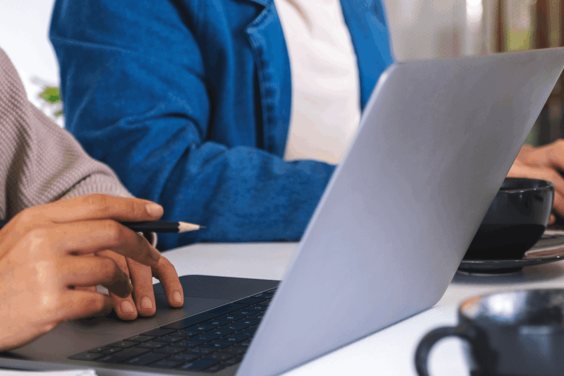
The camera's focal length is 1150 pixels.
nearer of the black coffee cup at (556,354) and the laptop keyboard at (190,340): the black coffee cup
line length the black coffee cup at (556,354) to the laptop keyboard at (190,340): 27.6 cm
